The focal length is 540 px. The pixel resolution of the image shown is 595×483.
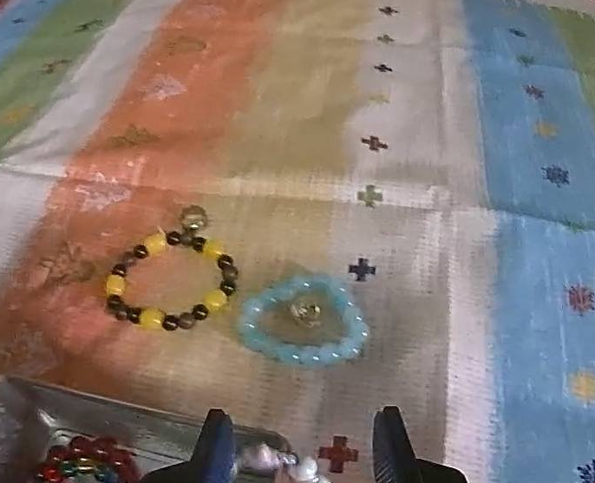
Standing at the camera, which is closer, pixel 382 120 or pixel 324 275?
pixel 324 275

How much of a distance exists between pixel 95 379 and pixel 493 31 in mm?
500

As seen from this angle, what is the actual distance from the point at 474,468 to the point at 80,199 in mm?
314

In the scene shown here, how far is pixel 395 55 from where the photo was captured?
0.476m

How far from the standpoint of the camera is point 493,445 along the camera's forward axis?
246 millimetres

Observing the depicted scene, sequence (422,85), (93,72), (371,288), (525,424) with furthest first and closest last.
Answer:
(93,72) > (422,85) > (371,288) > (525,424)

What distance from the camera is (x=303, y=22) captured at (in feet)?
1.694

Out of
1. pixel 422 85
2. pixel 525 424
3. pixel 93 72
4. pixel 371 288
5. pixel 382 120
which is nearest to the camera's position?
pixel 525 424

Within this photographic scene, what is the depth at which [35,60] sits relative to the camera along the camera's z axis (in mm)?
508

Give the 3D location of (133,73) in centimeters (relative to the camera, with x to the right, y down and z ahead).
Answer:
(-15.4, -16.1, 47.1)

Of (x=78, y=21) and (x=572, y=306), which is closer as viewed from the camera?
(x=572, y=306)

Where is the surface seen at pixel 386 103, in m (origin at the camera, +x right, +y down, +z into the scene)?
(0.072, -0.114, 0.425)

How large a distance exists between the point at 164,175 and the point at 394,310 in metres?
0.192

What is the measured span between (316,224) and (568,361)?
7.02 inches

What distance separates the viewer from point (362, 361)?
282 millimetres

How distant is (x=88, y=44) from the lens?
1.692 ft

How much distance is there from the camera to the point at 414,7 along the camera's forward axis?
21.29 inches

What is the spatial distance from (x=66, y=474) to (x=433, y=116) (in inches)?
14.23

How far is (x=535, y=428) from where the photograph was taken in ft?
0.823

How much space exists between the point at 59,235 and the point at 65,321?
0.073 meters

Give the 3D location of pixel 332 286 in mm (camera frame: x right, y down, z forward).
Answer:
(21, 26, 312)

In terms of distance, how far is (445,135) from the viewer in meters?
0.398

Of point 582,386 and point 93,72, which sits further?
point 93,72
